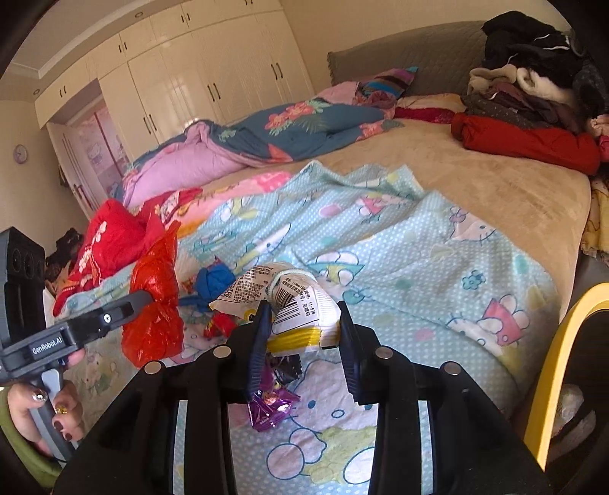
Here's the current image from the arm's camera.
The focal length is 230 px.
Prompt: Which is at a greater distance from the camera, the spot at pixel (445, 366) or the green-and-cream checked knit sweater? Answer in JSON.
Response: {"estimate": null}

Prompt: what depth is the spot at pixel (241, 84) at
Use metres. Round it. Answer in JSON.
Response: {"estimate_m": 2.14}

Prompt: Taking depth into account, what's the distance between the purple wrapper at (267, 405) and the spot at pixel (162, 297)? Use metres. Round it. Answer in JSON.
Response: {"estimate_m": 0.11}

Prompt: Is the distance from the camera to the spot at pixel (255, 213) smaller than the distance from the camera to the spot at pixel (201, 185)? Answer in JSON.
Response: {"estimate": true}

